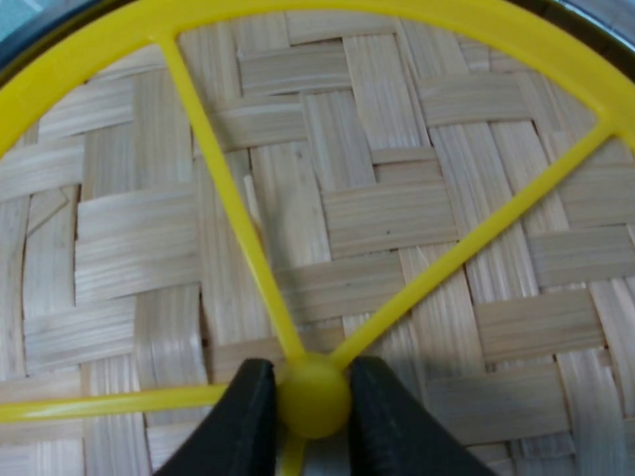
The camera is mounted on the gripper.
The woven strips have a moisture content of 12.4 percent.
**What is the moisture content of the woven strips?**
12.4 percent

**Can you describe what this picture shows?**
A dark gripper is at the rounded centre of a yellow ring with spokes, which lies over a surface of woven pale strips.

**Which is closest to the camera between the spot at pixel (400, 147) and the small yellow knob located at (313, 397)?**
I'd say the small yellow knob located at (313, 397).

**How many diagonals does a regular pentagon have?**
Five

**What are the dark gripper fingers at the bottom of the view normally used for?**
Grasping and holding objects

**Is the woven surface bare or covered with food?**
Bare, no food on it

